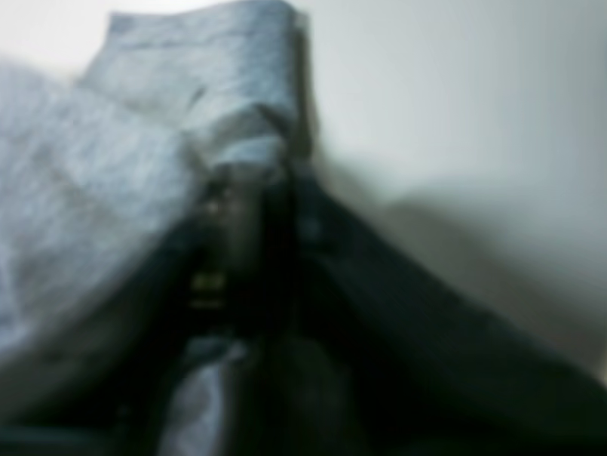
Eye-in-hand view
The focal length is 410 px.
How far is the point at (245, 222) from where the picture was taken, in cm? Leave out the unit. 9.4
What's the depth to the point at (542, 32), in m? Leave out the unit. 0.174
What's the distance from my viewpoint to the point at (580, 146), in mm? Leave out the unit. 158
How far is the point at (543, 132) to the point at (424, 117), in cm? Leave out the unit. 4.2
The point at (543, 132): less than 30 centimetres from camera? yes
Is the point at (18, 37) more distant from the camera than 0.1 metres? yes
